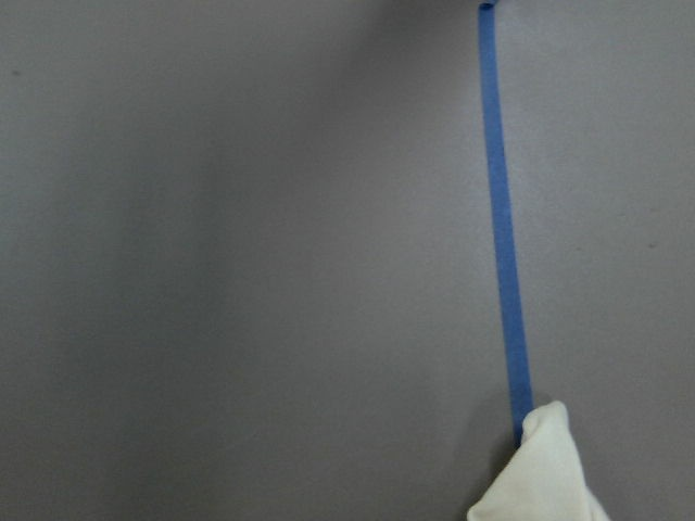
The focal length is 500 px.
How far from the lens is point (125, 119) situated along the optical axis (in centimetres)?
28.4

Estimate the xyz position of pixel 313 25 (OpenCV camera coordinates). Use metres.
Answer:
(-0.022, -0.144, 0.309)

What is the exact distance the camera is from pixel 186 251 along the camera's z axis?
0.835 feet

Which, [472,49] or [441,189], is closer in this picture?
[441,189]

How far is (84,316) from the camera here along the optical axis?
0.242 meters

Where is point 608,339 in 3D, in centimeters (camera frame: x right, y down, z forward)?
(12.2, 3.8, 23.6)

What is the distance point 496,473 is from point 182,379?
14.6 centimetres

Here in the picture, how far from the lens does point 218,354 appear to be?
235 millimetres

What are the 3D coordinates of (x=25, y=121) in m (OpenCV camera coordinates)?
(-0.184, -0.078, 0.284)

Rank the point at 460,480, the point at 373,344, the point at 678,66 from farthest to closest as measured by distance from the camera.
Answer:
the point at 678,66, the point at 373,344, the point at 460,480

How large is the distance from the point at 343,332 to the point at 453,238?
7.4 cm

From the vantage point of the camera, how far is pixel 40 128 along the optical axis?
0.926ft

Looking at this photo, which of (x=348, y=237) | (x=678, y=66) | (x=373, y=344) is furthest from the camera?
(x=678, y=66)

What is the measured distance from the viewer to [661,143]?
276 millimetres

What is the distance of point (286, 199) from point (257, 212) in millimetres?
16

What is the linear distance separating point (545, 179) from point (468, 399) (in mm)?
125

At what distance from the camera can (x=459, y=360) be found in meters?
0.233

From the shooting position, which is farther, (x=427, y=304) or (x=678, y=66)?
(x=678, y=66)

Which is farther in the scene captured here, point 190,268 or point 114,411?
point 190,268

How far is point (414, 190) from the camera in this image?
26.6 centimetres

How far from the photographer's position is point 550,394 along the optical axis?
0.227 m

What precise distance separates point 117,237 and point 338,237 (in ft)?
0.371

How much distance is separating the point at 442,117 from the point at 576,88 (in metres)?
0.081
